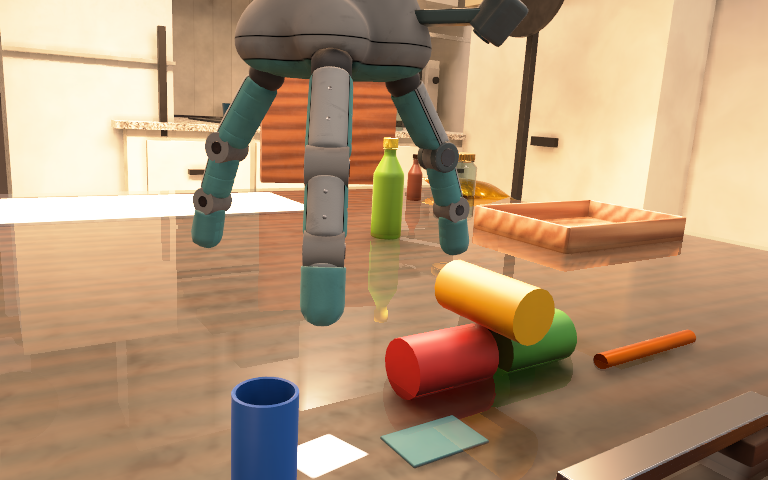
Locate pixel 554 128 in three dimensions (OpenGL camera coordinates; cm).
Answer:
(109.4, 71.5, -378.9)

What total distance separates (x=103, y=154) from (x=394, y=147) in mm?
2585

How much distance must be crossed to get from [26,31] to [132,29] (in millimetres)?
509

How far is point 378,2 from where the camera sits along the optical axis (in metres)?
0.322

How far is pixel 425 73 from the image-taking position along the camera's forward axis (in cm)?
498.8

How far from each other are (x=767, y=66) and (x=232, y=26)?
3713 mm

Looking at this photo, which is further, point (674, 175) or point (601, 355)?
point (674, 175)

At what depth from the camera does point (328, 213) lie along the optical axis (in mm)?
280

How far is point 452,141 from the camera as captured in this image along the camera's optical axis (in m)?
4.511

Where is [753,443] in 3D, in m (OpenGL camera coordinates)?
(0.294, -0.162, -0.471)

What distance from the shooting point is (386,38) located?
1.068 feet

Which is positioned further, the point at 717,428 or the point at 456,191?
the point at 717,428

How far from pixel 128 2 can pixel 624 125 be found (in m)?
2.838

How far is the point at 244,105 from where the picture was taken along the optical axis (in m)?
0.389

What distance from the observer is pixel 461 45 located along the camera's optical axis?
506.2 centimetres

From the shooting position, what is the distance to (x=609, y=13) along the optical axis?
340.2 cm

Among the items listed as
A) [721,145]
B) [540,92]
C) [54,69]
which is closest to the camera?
[54,69]

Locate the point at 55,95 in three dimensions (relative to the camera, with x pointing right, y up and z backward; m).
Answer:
(-1.731, 0.761, -3.113)

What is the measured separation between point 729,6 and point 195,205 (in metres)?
3.682

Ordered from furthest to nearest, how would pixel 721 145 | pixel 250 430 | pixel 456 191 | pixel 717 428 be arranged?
1. pixel 721 145
2. pixel 717 428
3. pixel 456 191
4. pixel 250 430

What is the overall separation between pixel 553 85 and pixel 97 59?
2.692 m

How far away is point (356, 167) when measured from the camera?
2223 mm

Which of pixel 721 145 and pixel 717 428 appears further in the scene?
pixel 721 145
